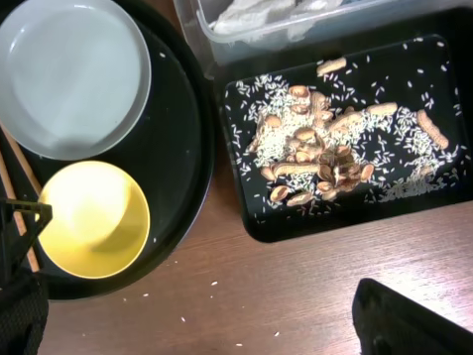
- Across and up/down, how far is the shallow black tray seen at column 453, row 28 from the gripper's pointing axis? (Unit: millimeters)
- Right: 267 millimeters and up: 73 millimeters.
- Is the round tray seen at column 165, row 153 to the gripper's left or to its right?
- Left.
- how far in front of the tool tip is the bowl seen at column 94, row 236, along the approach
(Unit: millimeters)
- About 234 millimeters.
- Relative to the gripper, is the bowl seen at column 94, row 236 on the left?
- Yep.
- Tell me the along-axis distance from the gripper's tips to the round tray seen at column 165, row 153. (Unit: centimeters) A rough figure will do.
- About 27 centimeters.
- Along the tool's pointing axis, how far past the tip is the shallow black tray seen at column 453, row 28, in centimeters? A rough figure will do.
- About 30 centimeters.
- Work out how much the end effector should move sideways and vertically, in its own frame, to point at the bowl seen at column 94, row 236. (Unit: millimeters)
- Left: 121 millimeters and down: 146 millimeters.
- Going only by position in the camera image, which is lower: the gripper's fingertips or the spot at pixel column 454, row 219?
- The gripper's fingertips.
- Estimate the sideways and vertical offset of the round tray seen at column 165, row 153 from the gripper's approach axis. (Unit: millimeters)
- Left: 40 millimeters and down: 58 millimeters.
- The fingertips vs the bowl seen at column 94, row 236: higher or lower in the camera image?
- Lower.
